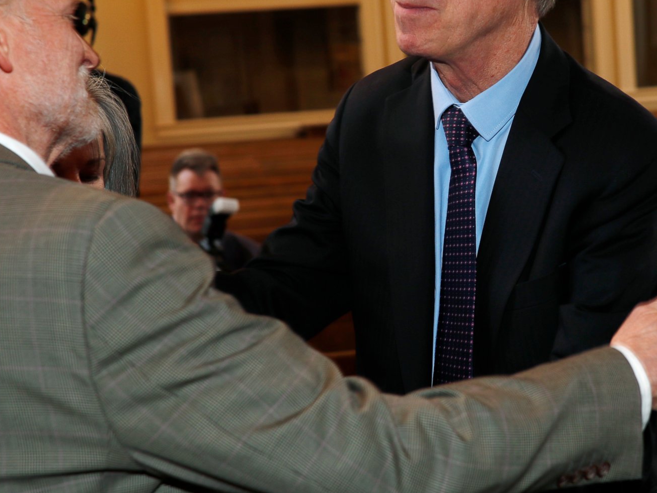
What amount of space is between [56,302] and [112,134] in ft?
2.13

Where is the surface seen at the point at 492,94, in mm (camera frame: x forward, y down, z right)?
(1561, -207, 224)

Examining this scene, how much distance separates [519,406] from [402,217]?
1.62ft

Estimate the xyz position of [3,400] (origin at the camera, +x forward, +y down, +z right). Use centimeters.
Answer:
(103, 14, -29)

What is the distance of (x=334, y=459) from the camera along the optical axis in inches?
40.8

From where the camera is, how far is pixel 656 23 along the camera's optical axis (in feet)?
56.0

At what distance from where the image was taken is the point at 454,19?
5.00ft

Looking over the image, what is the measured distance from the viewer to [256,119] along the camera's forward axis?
1670cm

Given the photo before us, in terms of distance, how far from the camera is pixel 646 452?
1.45 meters

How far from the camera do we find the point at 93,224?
1.03 metres

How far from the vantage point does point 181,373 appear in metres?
1.02

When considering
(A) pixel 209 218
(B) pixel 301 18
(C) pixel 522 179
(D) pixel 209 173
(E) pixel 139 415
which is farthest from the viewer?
(B) pixel 301 18

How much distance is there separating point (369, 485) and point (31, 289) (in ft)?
1.14

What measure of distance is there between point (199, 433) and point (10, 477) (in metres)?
0.18

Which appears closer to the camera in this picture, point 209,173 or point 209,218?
point 209,218

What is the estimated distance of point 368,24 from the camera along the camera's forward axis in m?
16.3

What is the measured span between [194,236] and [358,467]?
341 centimetres

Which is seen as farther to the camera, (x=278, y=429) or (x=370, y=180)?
(x=370, y=180)

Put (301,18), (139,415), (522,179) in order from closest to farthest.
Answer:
(139,415), (522,179), (301,18)

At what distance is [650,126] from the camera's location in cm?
148

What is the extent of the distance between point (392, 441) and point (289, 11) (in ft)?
52.9

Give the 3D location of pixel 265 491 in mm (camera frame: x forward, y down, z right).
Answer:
(1039, 221, -57)

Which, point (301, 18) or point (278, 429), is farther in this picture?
point (301, 18)
